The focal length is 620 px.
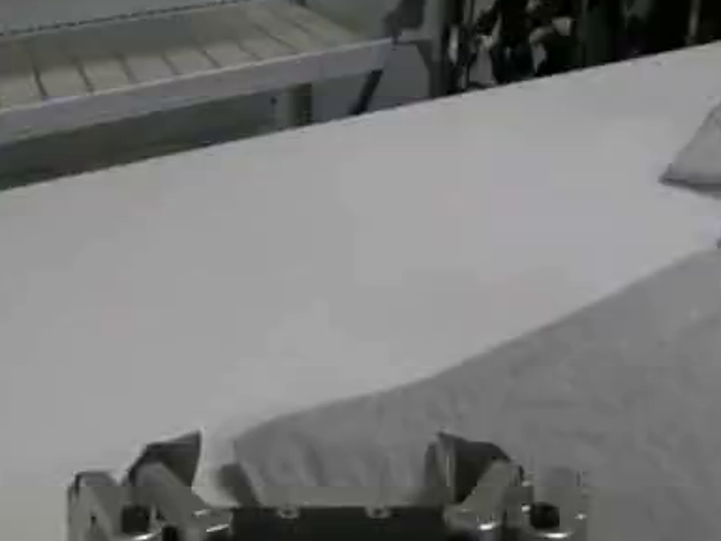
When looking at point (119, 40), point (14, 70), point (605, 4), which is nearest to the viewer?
point (14, 70)

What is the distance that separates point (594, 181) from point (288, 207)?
0.20m

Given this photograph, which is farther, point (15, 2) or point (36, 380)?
point (15, 2)

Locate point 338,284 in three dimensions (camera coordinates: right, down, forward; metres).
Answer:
(-0.012, 0.007, 0.320)

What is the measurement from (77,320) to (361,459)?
0.527 feet

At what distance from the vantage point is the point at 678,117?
1.679 ft

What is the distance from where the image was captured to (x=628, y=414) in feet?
0.82

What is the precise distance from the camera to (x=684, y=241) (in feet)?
1.19

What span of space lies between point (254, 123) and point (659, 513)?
3.758 feet

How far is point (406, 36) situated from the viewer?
4.218 ft

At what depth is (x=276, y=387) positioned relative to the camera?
0.847 ft

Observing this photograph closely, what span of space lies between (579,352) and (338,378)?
0.347 ft

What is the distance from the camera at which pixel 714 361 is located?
27.8cm

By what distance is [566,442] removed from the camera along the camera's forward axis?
238mm

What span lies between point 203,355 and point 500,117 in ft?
1.10

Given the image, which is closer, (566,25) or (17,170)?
(17,170)

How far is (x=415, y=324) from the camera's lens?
296 millimetres

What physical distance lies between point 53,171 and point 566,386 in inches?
42.24

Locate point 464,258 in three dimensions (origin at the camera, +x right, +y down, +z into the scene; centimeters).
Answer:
(5.5, -0.6, 34.3)

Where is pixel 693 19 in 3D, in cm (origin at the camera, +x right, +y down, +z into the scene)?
(64.2, -48.6, 131.4)

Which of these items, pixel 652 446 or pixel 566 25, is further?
pixel 566 25

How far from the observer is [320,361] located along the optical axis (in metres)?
0.27

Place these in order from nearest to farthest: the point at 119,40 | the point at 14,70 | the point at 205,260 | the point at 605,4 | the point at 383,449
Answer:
the point at 383,449 → the point at 205,260 → the point at 14,70 → the point at 119,40 → the point at 605,4
